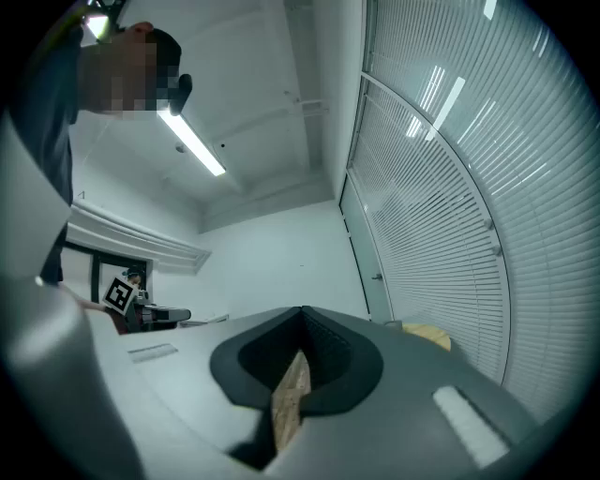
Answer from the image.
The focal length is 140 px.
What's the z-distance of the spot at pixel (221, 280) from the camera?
The spot at pixel (221, 280) sits about 2.53 metres away.
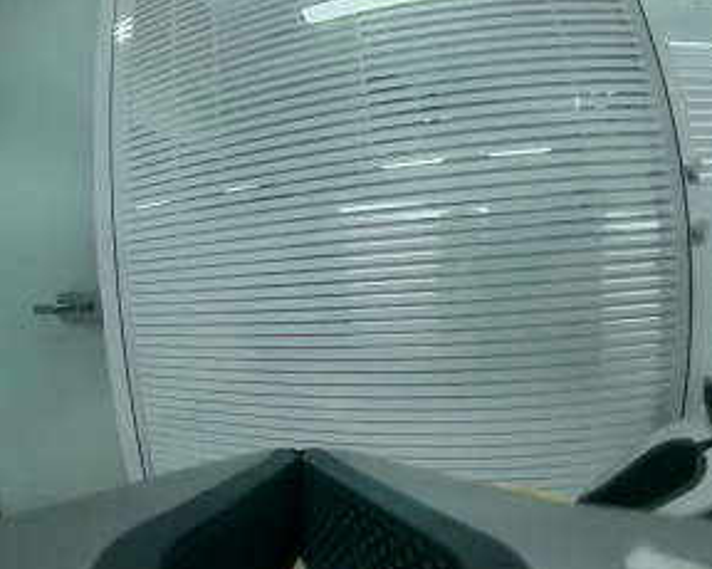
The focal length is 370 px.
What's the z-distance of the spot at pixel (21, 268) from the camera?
The spot at pixel (21, 268) sits about 0.77 metres away.
